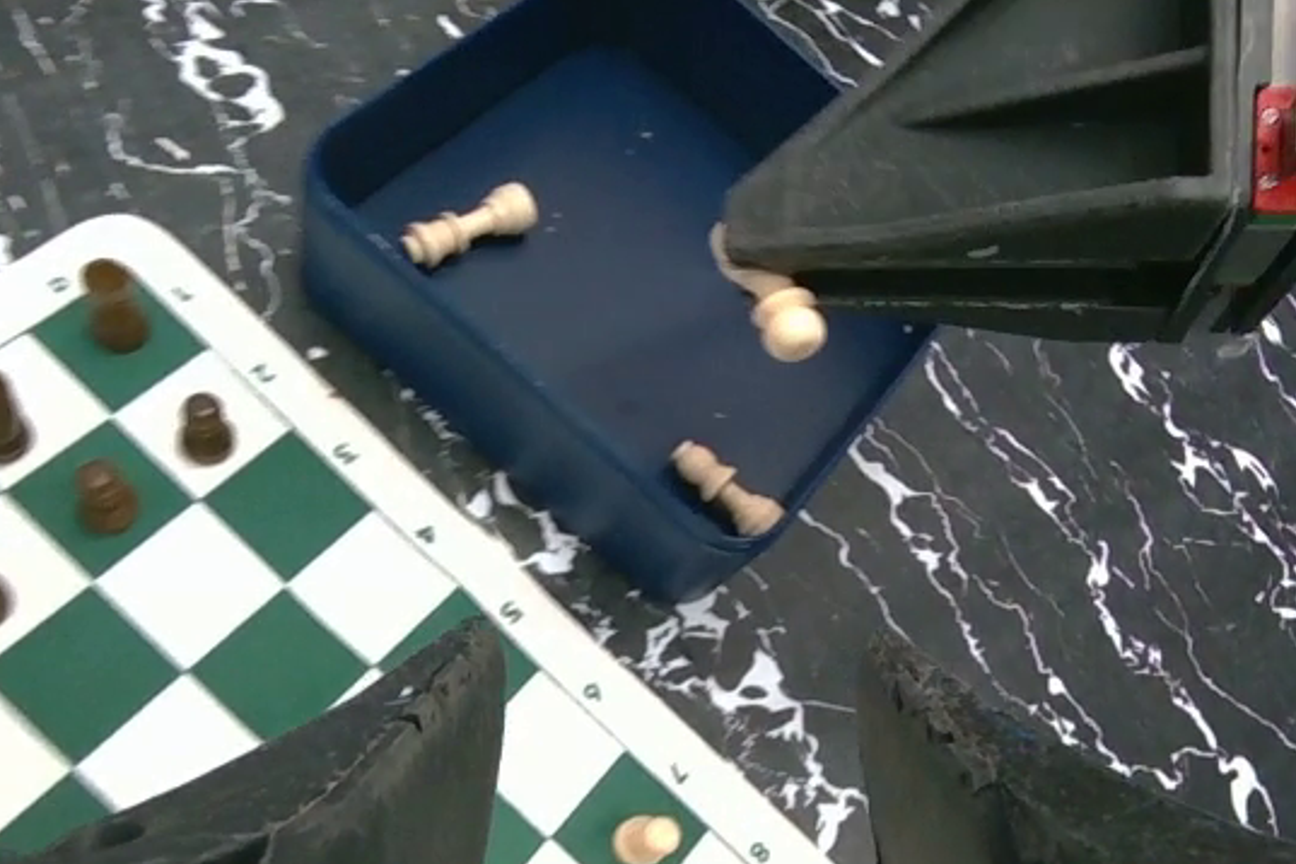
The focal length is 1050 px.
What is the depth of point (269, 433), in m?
0.329
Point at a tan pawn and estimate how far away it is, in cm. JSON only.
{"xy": [438, 237], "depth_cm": 35.9}
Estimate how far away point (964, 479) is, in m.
0.420
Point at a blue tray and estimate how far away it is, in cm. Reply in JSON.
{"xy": [616, 97], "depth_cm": 42.4}
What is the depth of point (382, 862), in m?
0.092
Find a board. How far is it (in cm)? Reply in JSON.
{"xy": [196, 628], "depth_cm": 30.1}
